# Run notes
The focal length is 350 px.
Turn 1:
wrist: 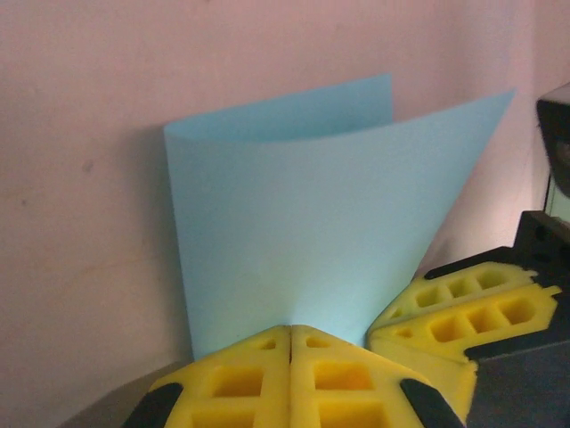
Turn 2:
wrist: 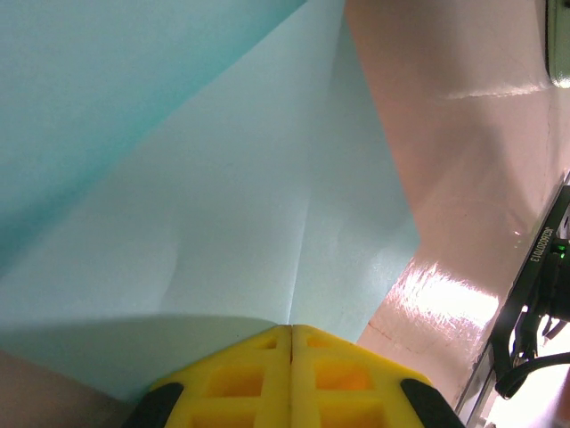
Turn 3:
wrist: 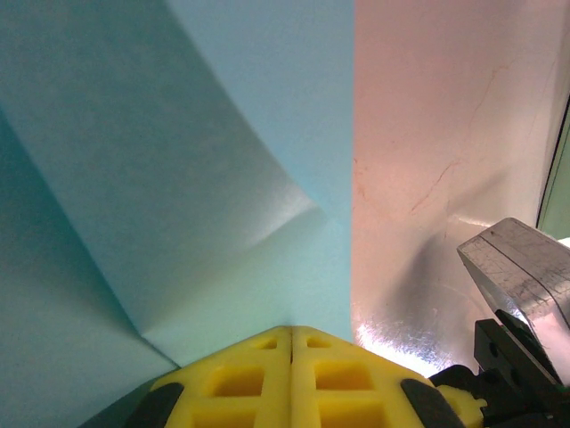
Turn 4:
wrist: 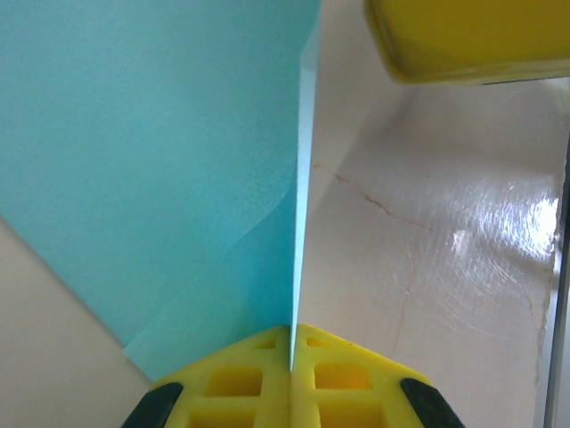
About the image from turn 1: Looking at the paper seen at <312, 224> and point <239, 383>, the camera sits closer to point <239, 383>.
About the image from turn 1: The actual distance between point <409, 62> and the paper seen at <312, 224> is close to 0.076 m.
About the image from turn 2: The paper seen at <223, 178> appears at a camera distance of 0.076 m.
